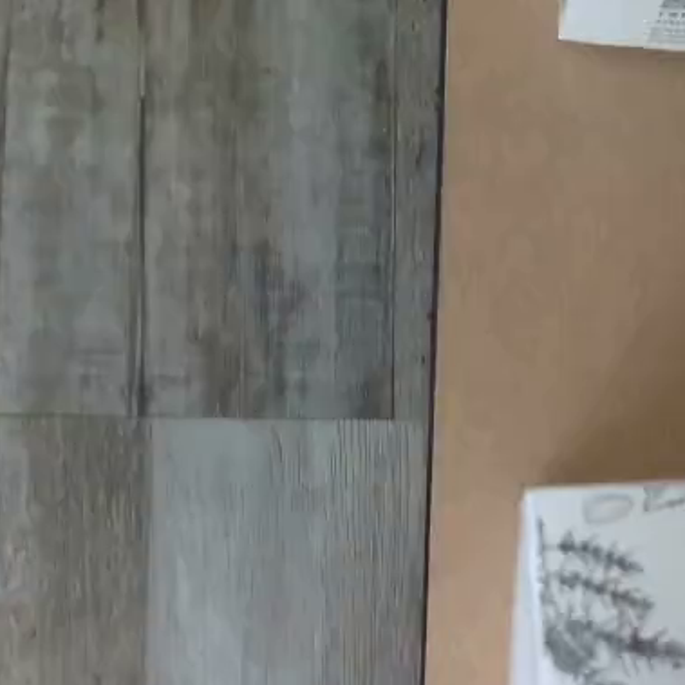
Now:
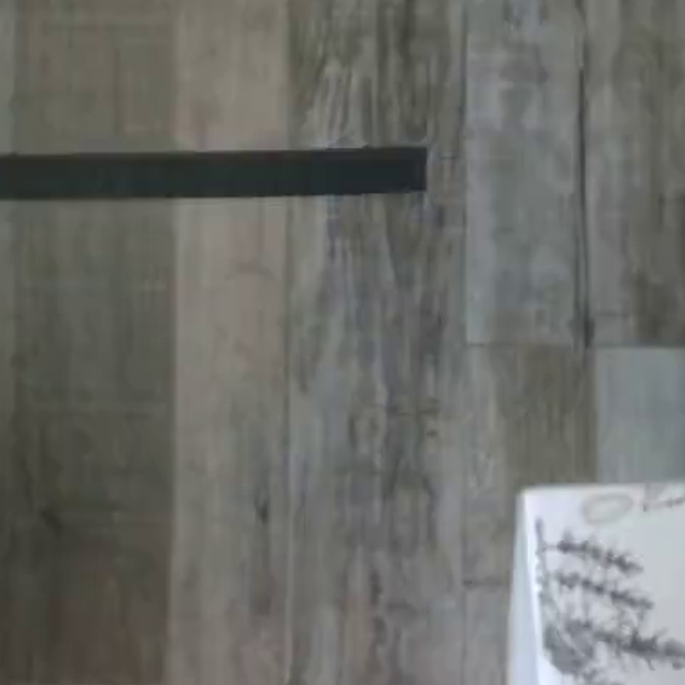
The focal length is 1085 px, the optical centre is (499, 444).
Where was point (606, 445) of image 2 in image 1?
[162, 534]
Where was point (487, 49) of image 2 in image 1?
[31, 71]
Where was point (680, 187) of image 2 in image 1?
[256, 234]
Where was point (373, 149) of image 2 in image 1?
out of view
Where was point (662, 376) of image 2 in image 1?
[231, 453]
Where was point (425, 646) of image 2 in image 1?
out of view
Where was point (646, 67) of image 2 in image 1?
[217, 96]
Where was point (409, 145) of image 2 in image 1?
out of view
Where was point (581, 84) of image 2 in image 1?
[141, 113]
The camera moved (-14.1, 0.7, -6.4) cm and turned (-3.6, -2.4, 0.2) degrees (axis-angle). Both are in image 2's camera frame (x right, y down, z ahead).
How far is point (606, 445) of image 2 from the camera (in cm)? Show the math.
Same point in image 1: (162, 534)
Lens distortion: small
With the camera's turn undone = (162, 534) rotated by (3.6, 2.4, -0.2) degrees = (212, 466)
Disparity in x = 212 - 606 = -394 px
Pixels from centre = 212 - 499 = -287 px
Depth = (focal length * move right - pixels from centre * move ahead) / disparity = (1085 * (-14.1) - (-287) * (-6.4)) / (-394) = (-15298.5 - 1836.8) / (-394) = -17135.3 / (-394) = 43.5 cm
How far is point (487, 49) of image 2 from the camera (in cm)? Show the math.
Same point in image 1: (31, 71)
Lens distortion: small
With the camera's turn undone = (31, 71) rotated by (3.6, 2.4, -0.2) degrees = (72, 2)
Disparity in x = 72 - 487 = -415 px
Pixels from centre = 72 - 499 = -427 px
Depth = (focal length * move right - pixels from centre * move ahead) / disparity = (1085 * (-14.1) - (-427) * (-6.4)) / (-415) = (-15298.5 - 2732.8) / (-415) = -18031.3 / (-415) = 43.4 cm
